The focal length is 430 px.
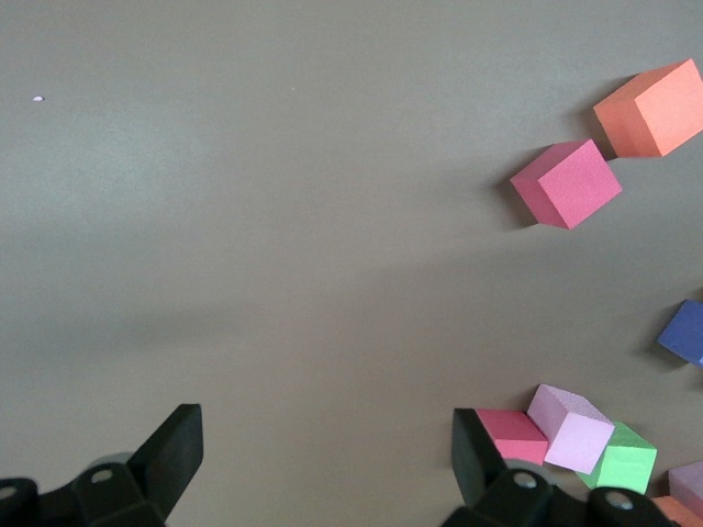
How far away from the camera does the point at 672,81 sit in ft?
1.23

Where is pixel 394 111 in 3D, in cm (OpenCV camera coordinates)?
(3.9, -15.5, 41.9)

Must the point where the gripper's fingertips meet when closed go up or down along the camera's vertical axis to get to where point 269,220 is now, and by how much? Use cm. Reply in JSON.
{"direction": "up", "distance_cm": 11.1}

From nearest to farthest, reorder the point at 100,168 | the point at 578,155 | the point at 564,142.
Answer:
1. the point at 578,155
2. the point at 100,168
3. the point at 564,142

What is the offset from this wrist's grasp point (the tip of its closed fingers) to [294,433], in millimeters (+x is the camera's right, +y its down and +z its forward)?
(-59, 128, 326)

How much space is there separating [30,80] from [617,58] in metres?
0.56

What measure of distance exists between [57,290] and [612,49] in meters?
0.61

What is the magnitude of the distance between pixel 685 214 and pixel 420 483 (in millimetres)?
436

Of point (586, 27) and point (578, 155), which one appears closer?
point (578, 155)

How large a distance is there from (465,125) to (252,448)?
0.42m

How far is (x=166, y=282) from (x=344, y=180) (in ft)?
0.69

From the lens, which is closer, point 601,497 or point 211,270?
point 601,497

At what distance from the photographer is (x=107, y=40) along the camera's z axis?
0.39 metres

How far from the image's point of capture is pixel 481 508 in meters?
0.09

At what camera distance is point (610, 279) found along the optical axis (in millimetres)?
478

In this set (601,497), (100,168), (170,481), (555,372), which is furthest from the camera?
(555,372)

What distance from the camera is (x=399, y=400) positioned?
1.613 ft

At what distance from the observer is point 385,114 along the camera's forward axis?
1.374 feet

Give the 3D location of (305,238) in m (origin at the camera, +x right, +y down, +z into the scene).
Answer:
(-0.050, -0.030, 0.441)

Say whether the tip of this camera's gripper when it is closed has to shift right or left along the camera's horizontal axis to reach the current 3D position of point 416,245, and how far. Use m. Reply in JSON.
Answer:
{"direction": "right", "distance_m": 0.076}

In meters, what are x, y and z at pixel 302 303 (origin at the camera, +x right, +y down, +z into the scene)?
(-0.056, 0.038, 0.456)

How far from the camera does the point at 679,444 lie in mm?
535

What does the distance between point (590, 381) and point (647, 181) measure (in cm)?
23.7

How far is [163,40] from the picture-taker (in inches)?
15.29

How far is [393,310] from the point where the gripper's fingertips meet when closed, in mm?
307

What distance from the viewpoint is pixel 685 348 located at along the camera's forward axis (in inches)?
18.23
